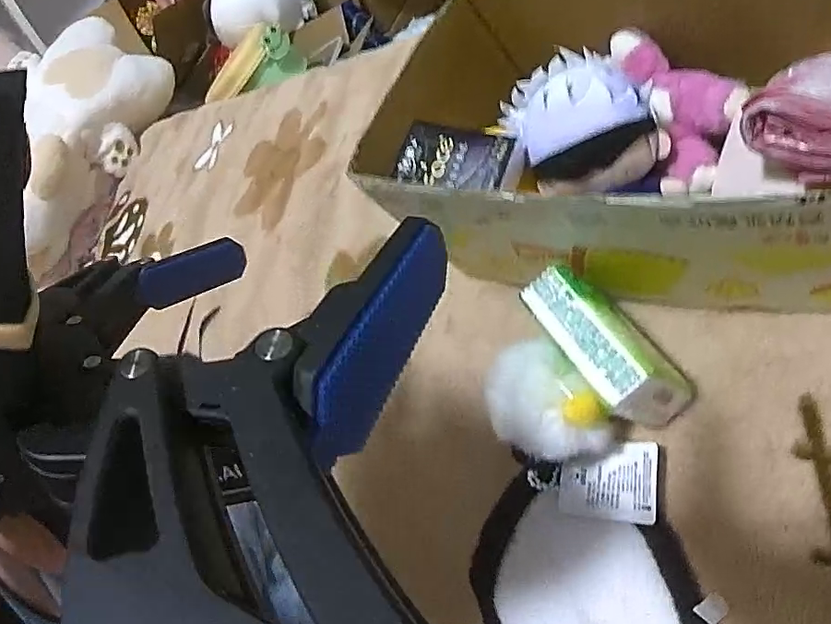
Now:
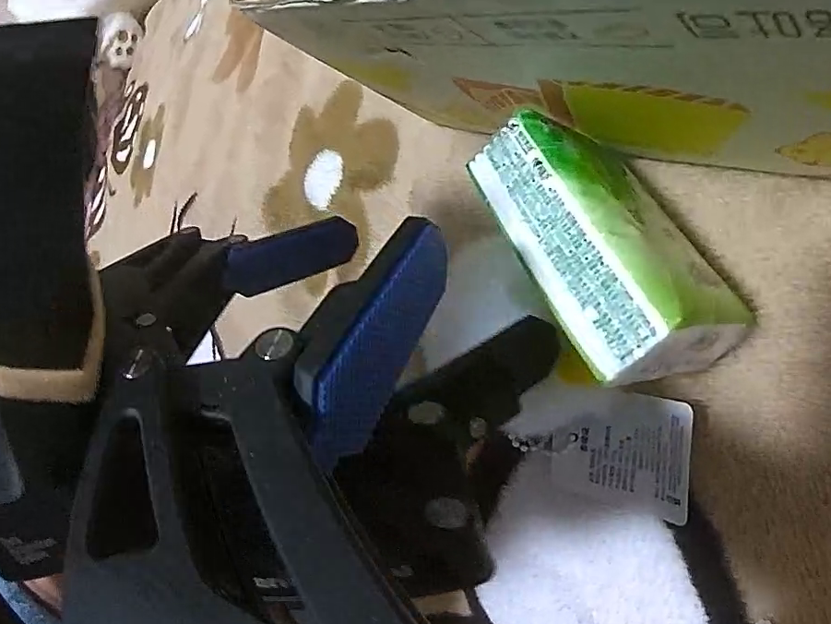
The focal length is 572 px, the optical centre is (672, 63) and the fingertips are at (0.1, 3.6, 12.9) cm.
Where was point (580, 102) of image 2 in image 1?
[593, 258]
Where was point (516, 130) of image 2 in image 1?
[552, 274]
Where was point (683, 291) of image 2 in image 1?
[654, 363]
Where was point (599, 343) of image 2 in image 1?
[607, 386]
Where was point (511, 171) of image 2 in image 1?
[550, 297]
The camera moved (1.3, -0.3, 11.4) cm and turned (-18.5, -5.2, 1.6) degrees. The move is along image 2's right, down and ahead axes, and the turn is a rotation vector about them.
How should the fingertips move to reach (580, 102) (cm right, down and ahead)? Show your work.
Match in image 1: (593, 258)
Lens distortion: small
Corrected for the turn = (593, 258) rotated by (18.5, 5.2, -1.6) degrees = (651, 67)
Shift in x = 651 - 580 = 71 px
Pixels from centre = 651 - 672 = -21 px
Depth = (focal length × move right - pixels from centre × move ahead) / shift = (572 × 1.3 - (-21) × 11.4) / 71 = (743.6 - (-239.4)) / 71 = 983 / 71 = 13.8 cm
Right of the camera = (x - centre x) × depth / focal length = (580 - 672) × 13.8 / 572 = -2.2 cm
Down from the camera = (y - centre y) × depth / focal length = (102 - 63) × 13.8 / 572 = 0.9 cm
Offset = (right, down, depth) - fingertips = (-2.2, 0.9, 13.8) - (0.1, 3.6, 12.9) = (-2.3, -2.7, 0.9) cm
Would the fingertips close on that exact spot? no
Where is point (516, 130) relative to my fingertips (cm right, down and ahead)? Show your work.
Match in image 1: (552, 274)
Lens distortion: small
Corrected for the turn = (552, 274) rotated by (18.5, 5.2, -1.6) degrees = (614, 81)
Shift in x = 614 - 516 = 98 px
Pixels from centre = 614 - 672 = -58 px
Depth = (focal length × move right - pixels from centre × move ahead) / shift = (572 × 1.3 - (-58) × 11.4) / 98 = (743.6 - (-661.2)) / 98 = 1404.8 / 98 = 14.3 cm
Right of the camera = (x - centre x) × depth / focal length = (516 - 672) × 14.3 / 572 = -3.9 cm
Down from the camera = (y - centre y) × depth / focal length = (130 - 63) × 14.3 / 572 = 1.7 cm
Offset = (right, down, depth) - fingertips = (-3.9, 1.7, 14.3) - (0.1, 3.6, 12.9) = (-4.0, -1.9, 1.4) cm
Would the fingertips close on that exact spot? no
